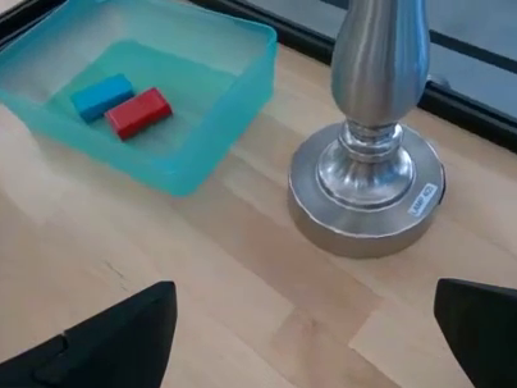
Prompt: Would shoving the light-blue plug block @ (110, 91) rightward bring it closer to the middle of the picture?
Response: yes

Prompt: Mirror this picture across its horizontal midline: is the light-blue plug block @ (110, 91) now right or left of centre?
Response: left

